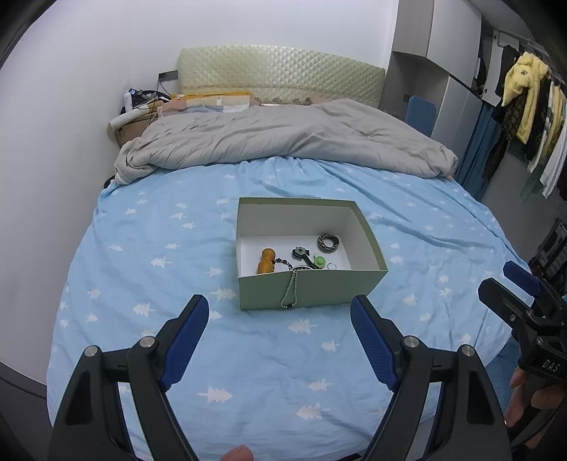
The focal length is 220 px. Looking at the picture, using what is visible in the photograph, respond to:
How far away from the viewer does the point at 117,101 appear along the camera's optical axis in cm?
101.1

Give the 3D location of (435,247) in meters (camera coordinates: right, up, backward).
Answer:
(0.467, -0.027, -0.531)

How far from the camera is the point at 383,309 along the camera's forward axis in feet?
1.27

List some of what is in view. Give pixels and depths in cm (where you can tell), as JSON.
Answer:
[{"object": "orange gourd charm", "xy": [267, 261], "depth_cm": 41.9}, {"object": "green open box", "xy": [311, 288], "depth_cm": 34.1}, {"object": "small silver ring", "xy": [331, 266]}, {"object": "grey duvet", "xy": [283, 138], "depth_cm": 73.7}, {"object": "black patterned ring", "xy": [327, 243]}, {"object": "bead chain", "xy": [290, 288]}]

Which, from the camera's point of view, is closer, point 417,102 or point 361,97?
point 417,102

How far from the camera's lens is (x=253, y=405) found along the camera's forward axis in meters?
0.25

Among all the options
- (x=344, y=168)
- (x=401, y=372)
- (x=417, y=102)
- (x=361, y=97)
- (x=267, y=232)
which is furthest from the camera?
(x=361, y=97)

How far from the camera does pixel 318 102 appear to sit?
148.1 centimetres

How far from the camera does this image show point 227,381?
274 millimetres

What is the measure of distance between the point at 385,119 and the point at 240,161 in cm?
95.7

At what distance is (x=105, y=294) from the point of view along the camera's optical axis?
1.101 feet

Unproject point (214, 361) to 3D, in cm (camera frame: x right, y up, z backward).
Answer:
(-10.1, -19.4, -29.5)

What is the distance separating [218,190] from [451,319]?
701 mm

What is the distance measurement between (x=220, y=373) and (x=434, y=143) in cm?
138.6

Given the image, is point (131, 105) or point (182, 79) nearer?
point (131, 105)

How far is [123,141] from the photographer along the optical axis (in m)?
1.18

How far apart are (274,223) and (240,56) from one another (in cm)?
158.8

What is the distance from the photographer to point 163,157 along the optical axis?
0.63 meters
